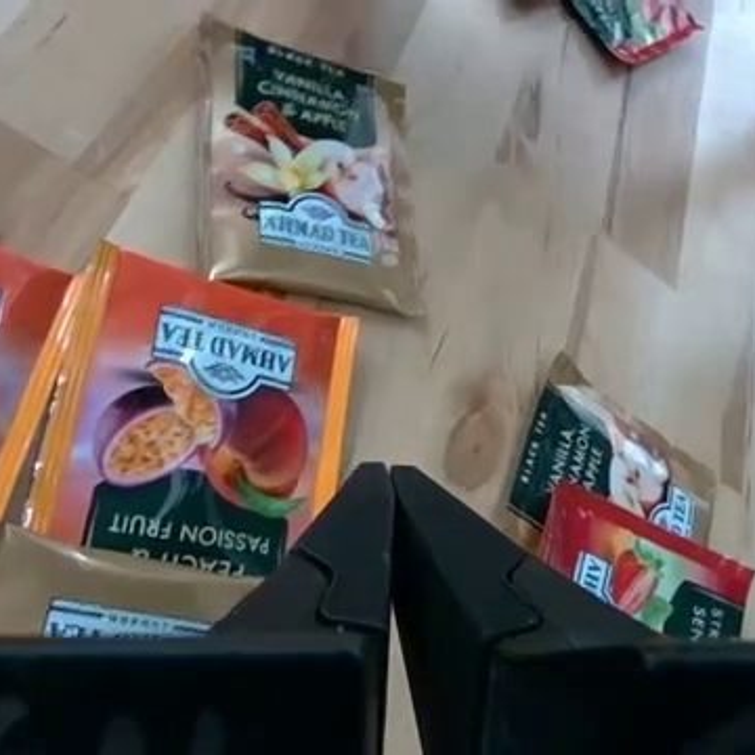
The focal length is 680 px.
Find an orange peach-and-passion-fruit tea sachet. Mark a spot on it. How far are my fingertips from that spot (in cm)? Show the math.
Where the fingertips would meet: at (398, 501), depth ≈ 11.0 cm
Orange peach-and-passion-fruit tea sachet: at (189, 468), depth ≈ 14.3 cm
Forward = object depth − fingertip depth = 14.3 − 11.0 = 3.3 cm
Right of the fingertips ≈ -4.1 cm
Down from the fingertips ≈ -0.1 cm
Distance = √(forward² + right² + down²) = √(3.3² + (-4.1)² + (-0.1)²) = 5.3 cm
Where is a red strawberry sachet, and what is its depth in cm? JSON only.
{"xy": [674, 584], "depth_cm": 19.3}
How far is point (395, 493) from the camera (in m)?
0.094
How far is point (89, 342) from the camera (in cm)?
14.1
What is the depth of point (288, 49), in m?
0.192
